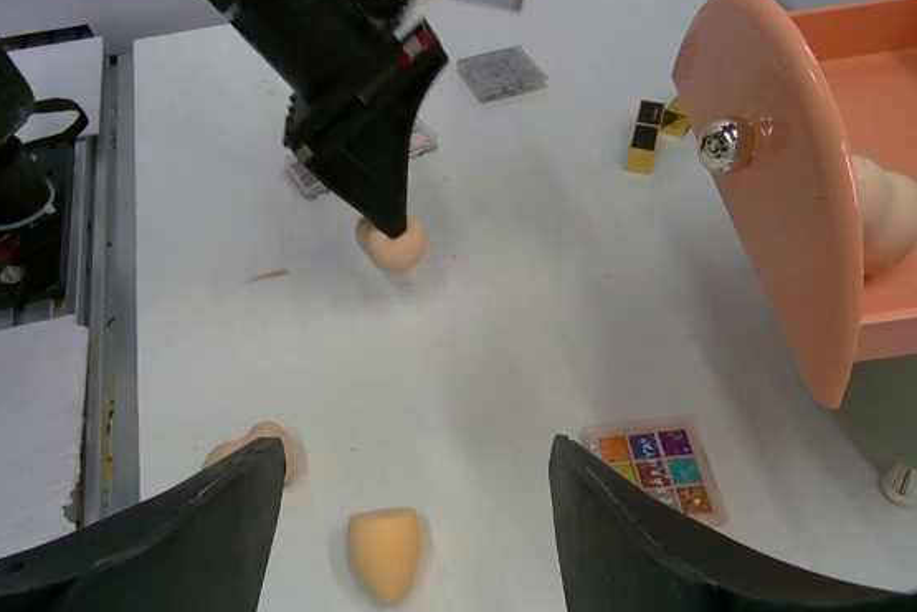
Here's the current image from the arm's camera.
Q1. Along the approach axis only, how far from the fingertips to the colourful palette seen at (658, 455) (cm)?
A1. The colourful palette seen at (658, 455): 13.6 centimetres.

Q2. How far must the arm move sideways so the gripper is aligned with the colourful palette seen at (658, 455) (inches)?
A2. That's 5.4 inches to the right.

